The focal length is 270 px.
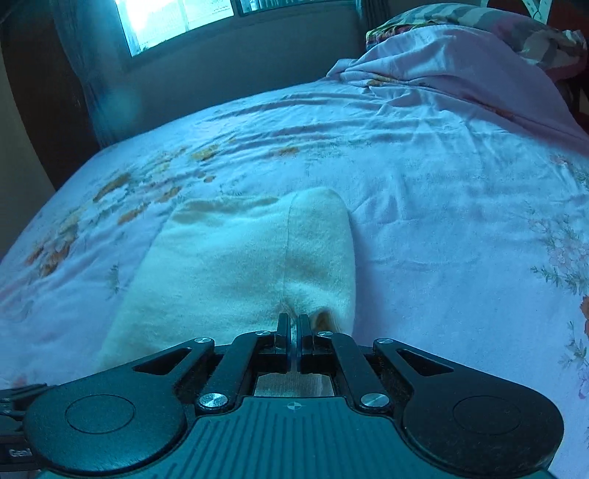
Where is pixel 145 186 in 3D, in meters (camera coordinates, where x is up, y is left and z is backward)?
(0.132, 0.288, -0.469)

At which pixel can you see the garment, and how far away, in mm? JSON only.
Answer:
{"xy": [228, 258], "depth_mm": 231}

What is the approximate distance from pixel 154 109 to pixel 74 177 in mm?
963

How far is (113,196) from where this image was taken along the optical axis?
492 mm

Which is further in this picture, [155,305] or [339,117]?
[339,117]

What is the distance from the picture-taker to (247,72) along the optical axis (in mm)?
1436

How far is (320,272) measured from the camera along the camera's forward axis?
175 millimetres

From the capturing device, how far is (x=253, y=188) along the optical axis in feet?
1.156

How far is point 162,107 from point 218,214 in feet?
5.728

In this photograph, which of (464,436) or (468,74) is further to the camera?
(468,74)

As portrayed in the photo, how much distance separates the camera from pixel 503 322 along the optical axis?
0.503ft

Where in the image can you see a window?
(176, 18)

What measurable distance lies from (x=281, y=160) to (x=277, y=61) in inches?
57.57

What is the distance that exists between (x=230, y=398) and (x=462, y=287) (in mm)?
194

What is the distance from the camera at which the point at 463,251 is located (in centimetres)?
20.9

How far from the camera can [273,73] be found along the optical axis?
4.748ft

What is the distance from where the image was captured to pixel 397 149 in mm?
357

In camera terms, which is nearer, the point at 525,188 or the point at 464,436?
the point at 464,436

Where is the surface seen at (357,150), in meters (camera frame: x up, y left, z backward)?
(0.151, -0.092, -0.370)
